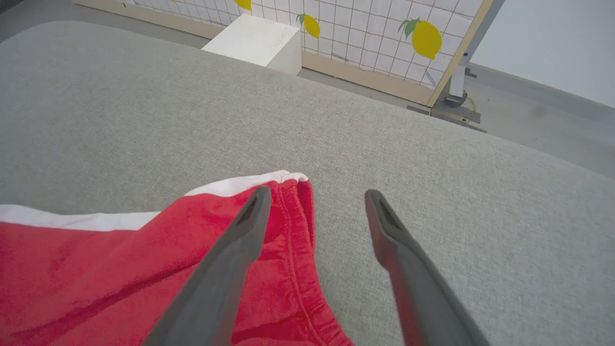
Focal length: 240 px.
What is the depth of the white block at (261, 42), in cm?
69.6
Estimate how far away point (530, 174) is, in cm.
22.1
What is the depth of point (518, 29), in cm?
59.1
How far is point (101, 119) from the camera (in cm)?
24.8
